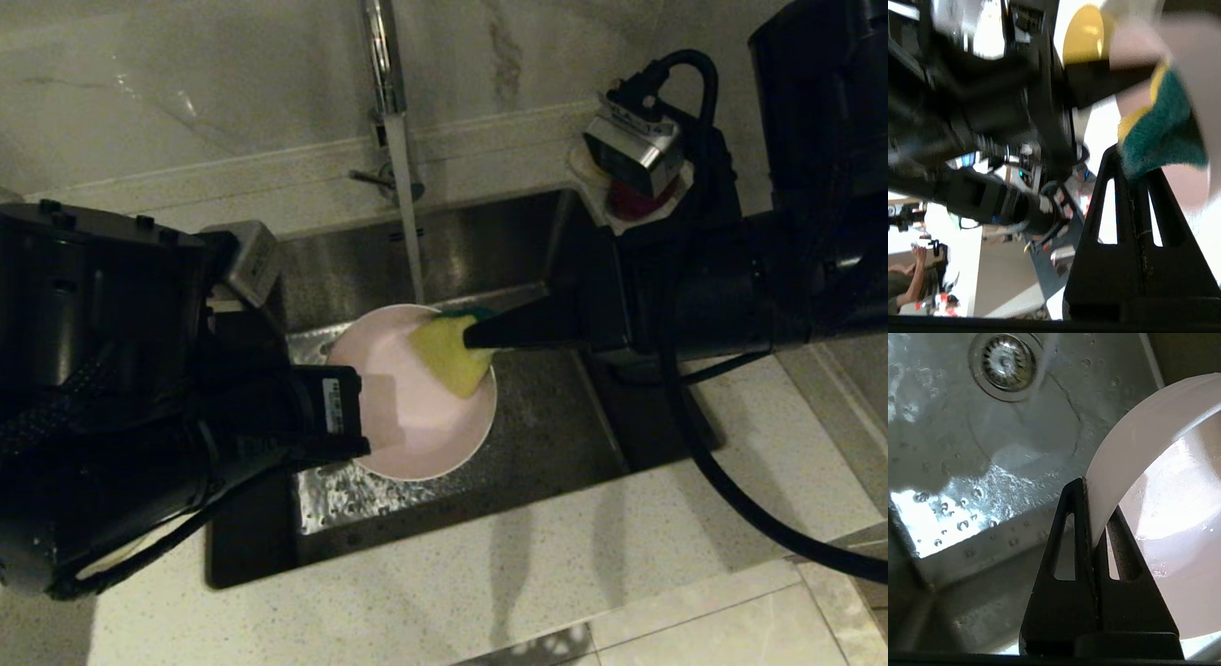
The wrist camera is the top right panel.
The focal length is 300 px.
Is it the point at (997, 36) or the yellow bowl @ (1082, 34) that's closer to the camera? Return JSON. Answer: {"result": "yellow bowl @ (1082, 34)"}
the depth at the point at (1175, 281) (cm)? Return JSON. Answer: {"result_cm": 7.5}
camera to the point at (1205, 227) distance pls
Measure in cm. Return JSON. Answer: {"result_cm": 30.9}
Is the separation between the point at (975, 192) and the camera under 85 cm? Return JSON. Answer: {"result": true}
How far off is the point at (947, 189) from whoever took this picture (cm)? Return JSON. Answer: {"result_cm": 47.7}
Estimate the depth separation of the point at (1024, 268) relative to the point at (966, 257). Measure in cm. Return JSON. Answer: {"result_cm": 54.6}
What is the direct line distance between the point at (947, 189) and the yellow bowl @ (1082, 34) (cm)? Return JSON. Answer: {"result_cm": 33.0}
